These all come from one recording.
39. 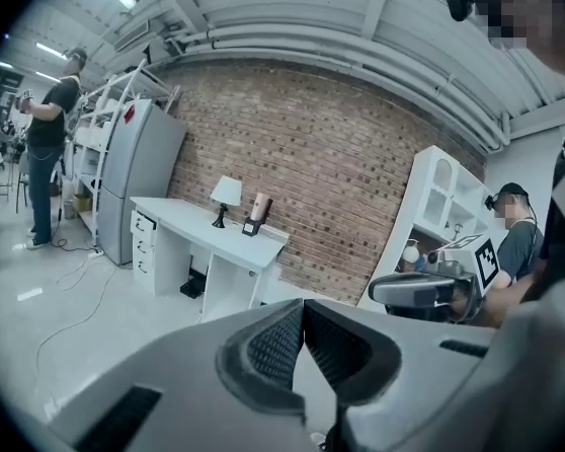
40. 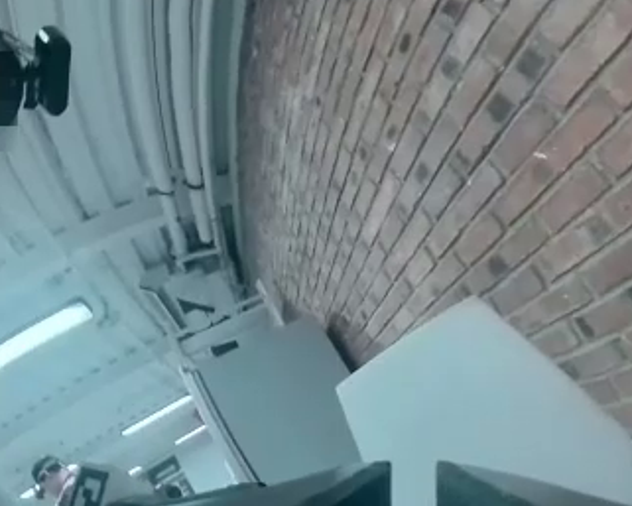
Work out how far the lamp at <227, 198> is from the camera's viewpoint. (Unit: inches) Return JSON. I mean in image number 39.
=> {"value_in": 38.9}
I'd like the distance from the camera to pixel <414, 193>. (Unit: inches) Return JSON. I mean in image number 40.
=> {"value_in": 23.8}
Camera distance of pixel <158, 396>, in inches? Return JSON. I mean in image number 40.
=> {"value_in": 134.9}
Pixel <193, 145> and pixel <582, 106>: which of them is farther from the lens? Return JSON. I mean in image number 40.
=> {"value": "pixel <193, 145>"}
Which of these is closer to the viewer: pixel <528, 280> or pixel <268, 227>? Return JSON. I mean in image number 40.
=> {"value": "pixel <528, 280>"}
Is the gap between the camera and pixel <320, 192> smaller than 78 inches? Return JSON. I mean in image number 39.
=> {"value": true}
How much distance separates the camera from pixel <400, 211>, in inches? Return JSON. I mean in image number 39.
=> {"value_in": 41.8}
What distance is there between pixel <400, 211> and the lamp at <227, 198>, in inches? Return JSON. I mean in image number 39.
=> {"value_in": 53.3}
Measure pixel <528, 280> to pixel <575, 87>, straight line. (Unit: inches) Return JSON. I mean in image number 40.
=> {"value_in": 11.8}
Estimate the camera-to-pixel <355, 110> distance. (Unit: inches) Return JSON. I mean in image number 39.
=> {"value_in": 43.0}
